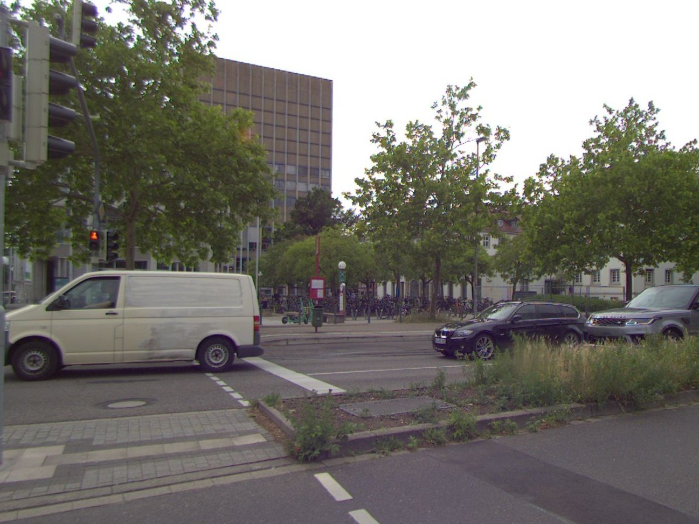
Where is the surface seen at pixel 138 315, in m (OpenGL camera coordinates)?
(-3.86, -0.95, -10.02)

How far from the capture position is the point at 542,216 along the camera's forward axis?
3066cm

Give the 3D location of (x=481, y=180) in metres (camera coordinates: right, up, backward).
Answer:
(6.30, 3.77, -25.19)

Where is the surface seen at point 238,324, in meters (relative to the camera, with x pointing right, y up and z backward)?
(-2.17, -1.19, -10.58)

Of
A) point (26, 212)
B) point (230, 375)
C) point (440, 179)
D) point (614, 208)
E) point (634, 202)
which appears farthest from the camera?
point (634, 202)

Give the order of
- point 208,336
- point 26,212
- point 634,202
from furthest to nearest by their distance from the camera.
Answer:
point 634,202 > point 26,212 > point 208,336

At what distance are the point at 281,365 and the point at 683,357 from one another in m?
7.50

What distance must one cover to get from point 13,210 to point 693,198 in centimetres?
3028

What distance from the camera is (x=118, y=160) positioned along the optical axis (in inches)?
710

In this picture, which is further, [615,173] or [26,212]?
[615,173]

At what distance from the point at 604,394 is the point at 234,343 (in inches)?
272

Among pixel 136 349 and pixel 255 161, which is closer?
pixel 136 349

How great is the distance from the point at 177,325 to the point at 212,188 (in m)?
10.5

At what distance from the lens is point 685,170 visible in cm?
3155

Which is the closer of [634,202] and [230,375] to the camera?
[230,375]

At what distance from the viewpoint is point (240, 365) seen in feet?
34.8

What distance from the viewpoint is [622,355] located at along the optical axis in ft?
23.0

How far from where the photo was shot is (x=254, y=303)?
10.8m

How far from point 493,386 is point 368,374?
3.11 m

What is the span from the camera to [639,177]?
88.6ft

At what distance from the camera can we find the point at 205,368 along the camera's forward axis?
1109cm

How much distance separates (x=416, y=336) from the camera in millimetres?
18102

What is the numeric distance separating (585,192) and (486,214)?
8635mm
